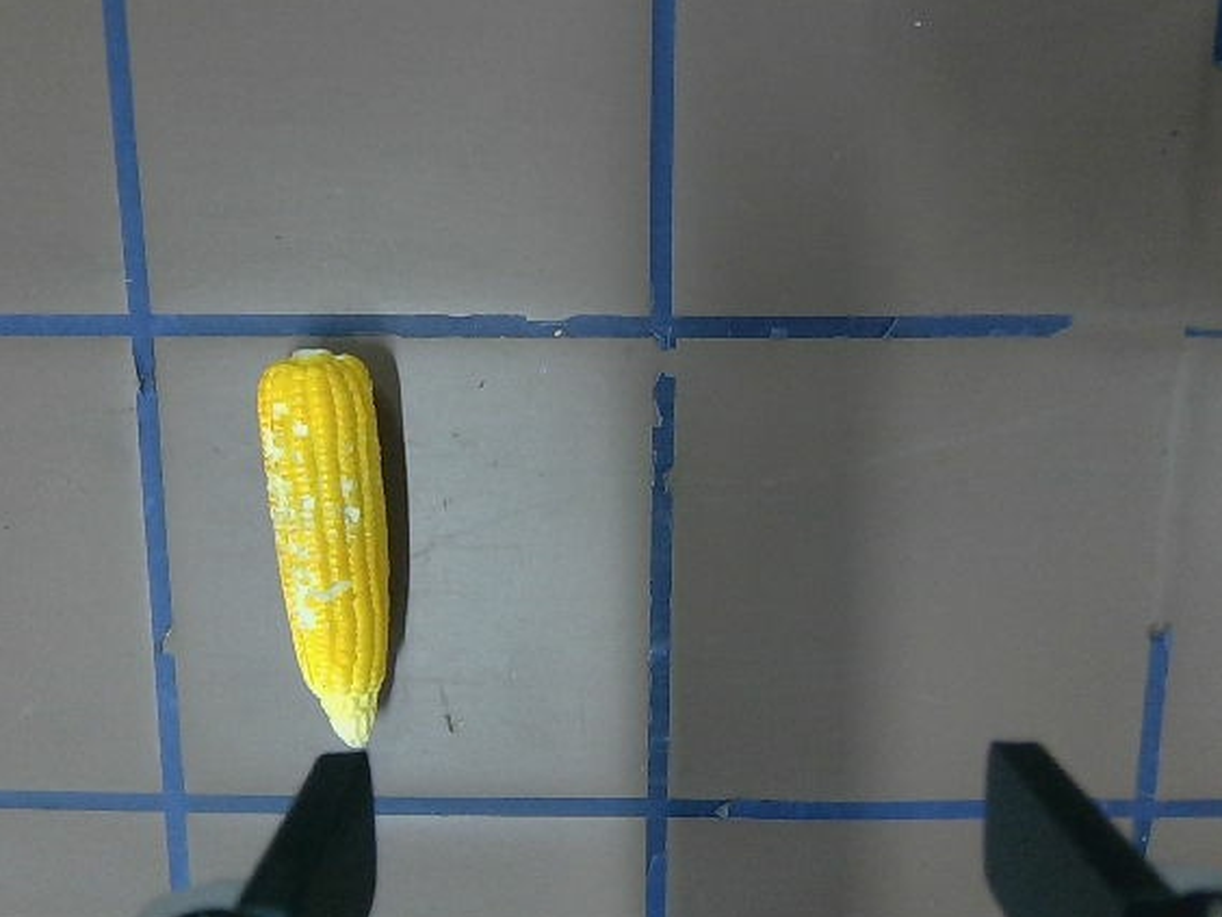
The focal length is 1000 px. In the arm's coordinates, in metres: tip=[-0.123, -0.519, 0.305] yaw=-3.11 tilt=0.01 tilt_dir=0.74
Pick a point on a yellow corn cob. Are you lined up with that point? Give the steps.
Yellow corn cob: pixel (319, 441)
Going straight down, the gripper lands at: (628, 454)
Gap right in the image: about -0.136 m
Gap up in the image: about 0.014 m
Image right, in the arm's axes = (cos(yaw), sin(yaw)) = (cos(-3.11), sin(-3.11)) = (-1.000, -0.032)
Image up, in the arm's axes = (-sin(yaw), cos(yaw)) = (0.032, -1.000)
Move = gap right * image right + gap up * image up = -0.136 * (-1.000, -0.032) + 0.014 * (0.032, -1.000) = (0.136, -0.010) m
Target = tip + move = (-0.123, -0.519) + (0.136, -0.010) = (0.013, -0.529) m
Distance to move = sqrt(0.136^2 + (-0.010)^2) = 0.136 m
Lined up (within 0.02 m)? 0.136 >= 0.02, so no
